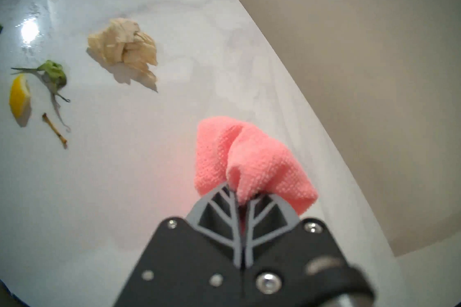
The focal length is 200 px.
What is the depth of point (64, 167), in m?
0.116
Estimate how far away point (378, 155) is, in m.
0.755
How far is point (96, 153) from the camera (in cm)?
13.7
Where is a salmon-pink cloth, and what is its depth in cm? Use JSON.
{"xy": [250, 161], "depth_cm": 10.3}
